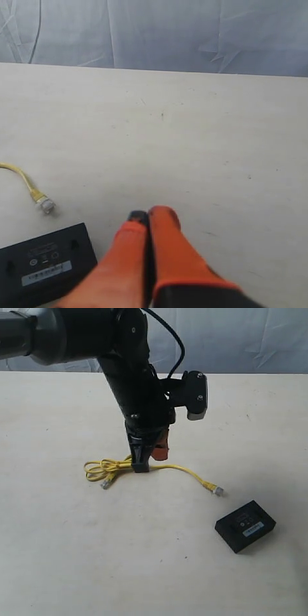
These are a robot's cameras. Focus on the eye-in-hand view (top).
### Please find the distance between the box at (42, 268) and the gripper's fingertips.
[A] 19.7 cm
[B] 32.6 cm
[A]

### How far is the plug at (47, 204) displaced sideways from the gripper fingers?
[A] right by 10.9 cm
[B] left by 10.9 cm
[B]

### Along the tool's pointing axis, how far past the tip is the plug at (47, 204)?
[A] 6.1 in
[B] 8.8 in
[B]

